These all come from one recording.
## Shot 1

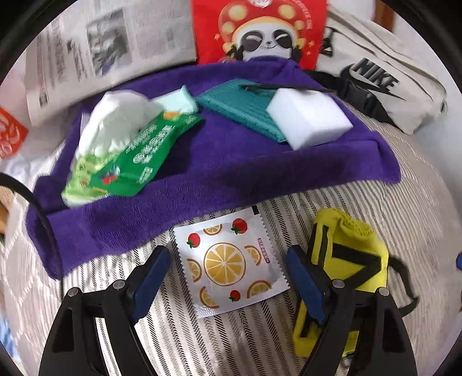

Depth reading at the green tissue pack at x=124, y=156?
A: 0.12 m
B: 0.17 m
A: 0.12 m
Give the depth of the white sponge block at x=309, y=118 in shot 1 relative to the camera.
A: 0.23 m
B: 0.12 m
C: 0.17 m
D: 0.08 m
B: 0.12 m
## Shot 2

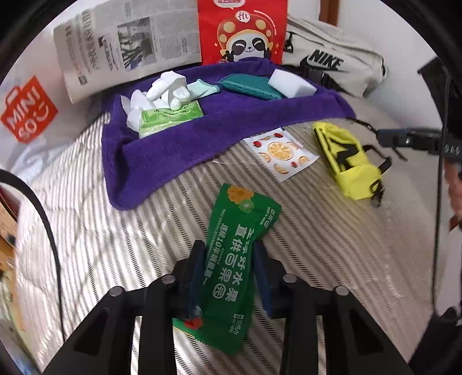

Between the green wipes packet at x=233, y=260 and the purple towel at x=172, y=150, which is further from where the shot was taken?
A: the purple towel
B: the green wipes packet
A: the purple towel
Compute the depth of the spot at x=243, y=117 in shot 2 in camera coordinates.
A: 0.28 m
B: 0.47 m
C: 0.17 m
C: 0.17 m
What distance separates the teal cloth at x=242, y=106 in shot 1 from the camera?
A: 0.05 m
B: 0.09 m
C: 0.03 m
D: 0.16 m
D: 0.16 m
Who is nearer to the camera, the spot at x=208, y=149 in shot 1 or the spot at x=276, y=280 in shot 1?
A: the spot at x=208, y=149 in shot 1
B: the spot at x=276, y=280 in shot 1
B: the spot at x=276, y=280 in shot 1
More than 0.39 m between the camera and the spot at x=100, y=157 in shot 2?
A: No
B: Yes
A: No
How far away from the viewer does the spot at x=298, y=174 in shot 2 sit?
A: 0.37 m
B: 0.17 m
B: 0.17 m
